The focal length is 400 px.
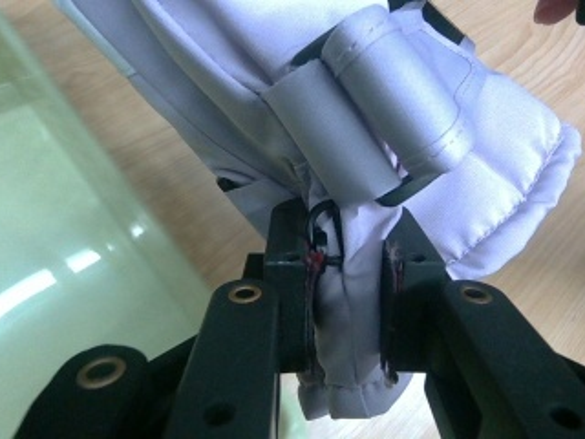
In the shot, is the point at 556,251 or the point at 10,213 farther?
the point at 556,251

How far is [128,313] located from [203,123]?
0.560 feet

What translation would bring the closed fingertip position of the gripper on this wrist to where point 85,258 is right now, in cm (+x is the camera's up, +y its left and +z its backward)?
(-1.6, 13.4, -12.3)

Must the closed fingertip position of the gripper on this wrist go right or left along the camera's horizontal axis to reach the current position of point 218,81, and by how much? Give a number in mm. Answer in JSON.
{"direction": "left", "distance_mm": 27}

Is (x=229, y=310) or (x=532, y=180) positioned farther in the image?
(x=532, y=180)

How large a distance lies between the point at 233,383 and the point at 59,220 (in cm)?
23.1

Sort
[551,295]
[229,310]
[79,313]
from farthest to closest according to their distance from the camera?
1. [551,295]
2. [79,313]
3. [229,310]

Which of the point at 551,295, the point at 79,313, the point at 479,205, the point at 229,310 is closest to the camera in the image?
the point at 229,310

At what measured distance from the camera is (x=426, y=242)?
0.083 meters

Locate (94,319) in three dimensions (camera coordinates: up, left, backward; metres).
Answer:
(-0.056, 0.112, -0.226)

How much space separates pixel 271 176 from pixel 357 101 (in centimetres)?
3.3

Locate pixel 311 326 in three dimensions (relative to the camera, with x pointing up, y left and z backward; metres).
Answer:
(-0.023, -0.004, -0.086)

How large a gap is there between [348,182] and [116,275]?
199 mm

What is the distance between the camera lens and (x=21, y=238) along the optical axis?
0.232 meters

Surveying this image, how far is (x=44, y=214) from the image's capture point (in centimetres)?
24.0

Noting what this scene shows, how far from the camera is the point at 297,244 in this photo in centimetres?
8.4

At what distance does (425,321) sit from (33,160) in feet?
0.859

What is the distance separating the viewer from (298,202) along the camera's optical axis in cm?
10.1

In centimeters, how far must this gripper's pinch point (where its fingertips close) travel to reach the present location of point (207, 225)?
16.3

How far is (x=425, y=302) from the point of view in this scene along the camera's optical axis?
7.7cm

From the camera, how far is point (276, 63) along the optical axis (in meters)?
0.081

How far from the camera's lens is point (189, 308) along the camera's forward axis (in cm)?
24.0

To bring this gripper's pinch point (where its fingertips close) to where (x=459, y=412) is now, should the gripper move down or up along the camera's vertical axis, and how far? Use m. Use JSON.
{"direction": "down", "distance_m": 0.025}

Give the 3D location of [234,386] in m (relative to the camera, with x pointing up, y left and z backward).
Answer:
(-0.022, 0.008, -0.052)

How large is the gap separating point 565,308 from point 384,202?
0.944ft

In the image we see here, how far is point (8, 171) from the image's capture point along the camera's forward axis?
244 millimetres
